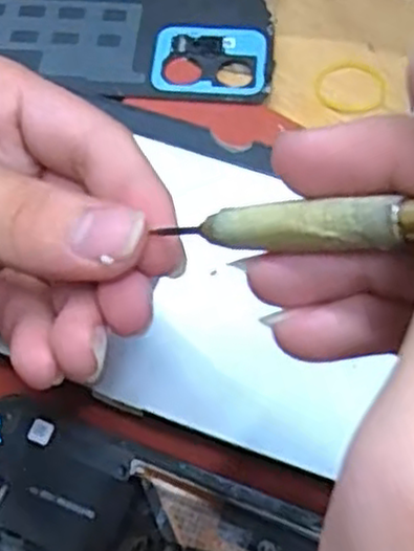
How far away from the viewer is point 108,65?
310 millimetres

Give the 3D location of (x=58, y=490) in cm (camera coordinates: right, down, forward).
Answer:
(-4.4, 6.2, 23.8)

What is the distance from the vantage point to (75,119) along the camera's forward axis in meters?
0.206

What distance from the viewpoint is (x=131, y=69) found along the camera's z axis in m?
0.309

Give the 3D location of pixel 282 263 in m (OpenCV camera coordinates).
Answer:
(0.015, -0.003, 0.151)

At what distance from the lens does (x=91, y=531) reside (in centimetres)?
23.2

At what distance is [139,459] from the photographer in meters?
0.240

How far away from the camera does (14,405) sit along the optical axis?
24.6 centimetres

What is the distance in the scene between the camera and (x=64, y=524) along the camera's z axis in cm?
23.4

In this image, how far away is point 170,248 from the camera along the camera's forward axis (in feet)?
0.600

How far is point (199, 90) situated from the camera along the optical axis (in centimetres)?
30.4

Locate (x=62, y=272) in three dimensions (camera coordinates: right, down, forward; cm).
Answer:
(-3.4, -0.1, 18.2)
